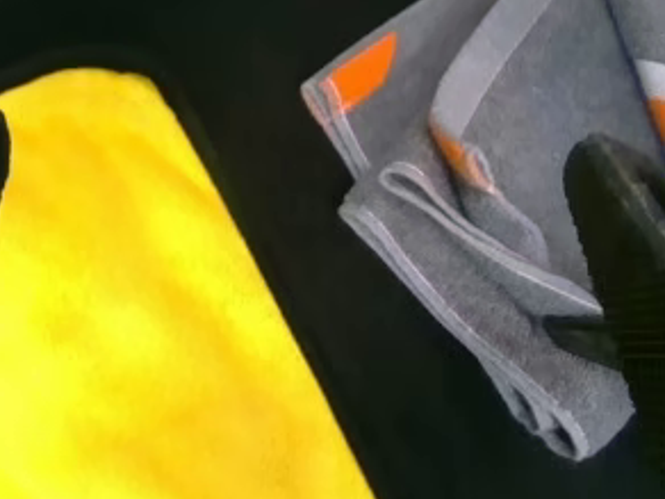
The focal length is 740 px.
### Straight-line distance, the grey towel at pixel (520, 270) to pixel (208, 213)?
Estimated: 5.3 inches.

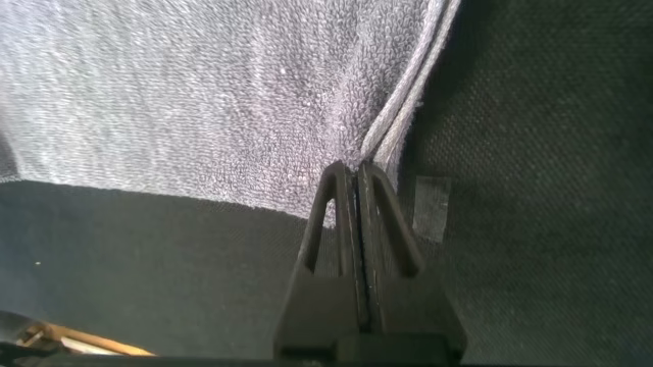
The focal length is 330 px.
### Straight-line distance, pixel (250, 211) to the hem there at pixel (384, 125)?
Estimated: 3.5 inches.

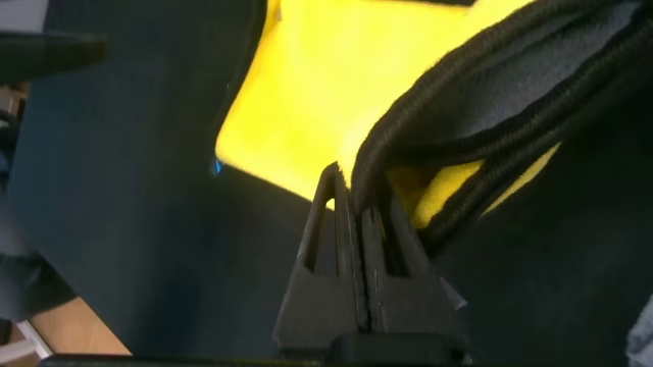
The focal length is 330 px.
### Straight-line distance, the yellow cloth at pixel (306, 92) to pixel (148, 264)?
Estimated: 9.2 inches.

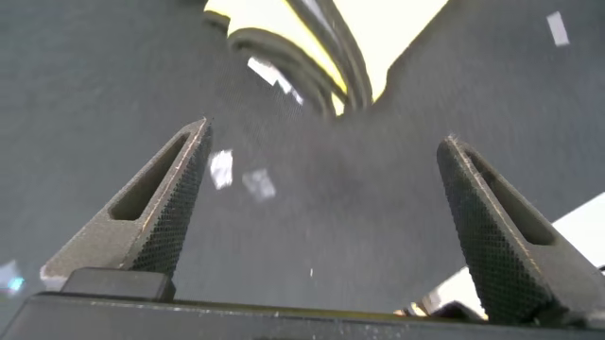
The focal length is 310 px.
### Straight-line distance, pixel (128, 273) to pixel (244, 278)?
Estimated: 9.0 inches.

